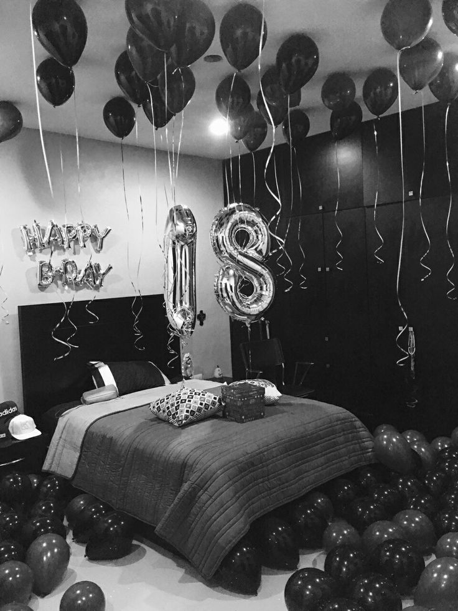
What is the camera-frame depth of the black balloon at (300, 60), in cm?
273.4
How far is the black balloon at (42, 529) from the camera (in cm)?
265.2
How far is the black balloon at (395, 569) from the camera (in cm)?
223.8
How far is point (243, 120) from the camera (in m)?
3.375
